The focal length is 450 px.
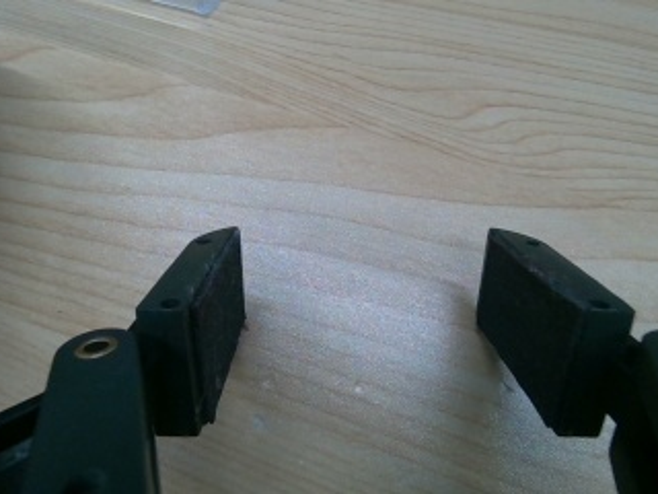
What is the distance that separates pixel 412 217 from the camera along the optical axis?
0.12 meters

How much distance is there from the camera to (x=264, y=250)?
0.385ft

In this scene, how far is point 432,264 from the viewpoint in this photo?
0.381ft

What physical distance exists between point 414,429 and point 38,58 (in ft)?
0.55

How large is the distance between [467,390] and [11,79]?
17.0 cm

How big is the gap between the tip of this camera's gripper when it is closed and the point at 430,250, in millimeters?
20

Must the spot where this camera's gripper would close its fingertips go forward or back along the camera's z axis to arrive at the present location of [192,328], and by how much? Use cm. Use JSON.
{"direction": "back", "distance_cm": 4.6}

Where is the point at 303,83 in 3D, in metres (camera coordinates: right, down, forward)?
(-0.009, -0.054, 0.148)

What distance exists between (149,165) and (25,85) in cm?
5.8

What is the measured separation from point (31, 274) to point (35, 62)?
3.29 inches

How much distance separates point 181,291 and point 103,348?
1.3 centimetres

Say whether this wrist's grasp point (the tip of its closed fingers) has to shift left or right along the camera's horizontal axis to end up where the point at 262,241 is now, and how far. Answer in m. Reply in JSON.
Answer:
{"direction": "left", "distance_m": 0.026}

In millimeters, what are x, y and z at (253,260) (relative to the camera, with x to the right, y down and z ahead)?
(-19, 3, 116)

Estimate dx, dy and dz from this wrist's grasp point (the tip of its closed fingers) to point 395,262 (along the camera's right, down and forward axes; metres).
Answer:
(0.009, -0.002, 0.004)

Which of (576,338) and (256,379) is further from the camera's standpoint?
(256,379)

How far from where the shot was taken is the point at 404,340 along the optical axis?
10.6 centimetres

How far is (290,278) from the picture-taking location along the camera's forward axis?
11.4 cm

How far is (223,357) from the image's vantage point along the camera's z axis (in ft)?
0.26

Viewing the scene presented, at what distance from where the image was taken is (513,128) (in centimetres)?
14.0

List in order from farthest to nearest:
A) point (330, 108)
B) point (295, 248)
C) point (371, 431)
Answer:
point (330, 108) > point (295, 248) > point (371, 431)

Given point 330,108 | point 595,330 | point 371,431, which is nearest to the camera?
point 595,330

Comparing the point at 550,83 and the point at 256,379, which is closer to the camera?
the point at 256,379

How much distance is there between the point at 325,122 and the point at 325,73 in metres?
0.02

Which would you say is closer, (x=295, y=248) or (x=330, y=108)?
(x=295, y=248)

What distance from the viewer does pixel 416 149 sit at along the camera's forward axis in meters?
0.14

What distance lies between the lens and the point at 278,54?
0.15 meters

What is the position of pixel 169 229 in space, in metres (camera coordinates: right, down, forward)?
(-0.043, -0.005, 0.120)
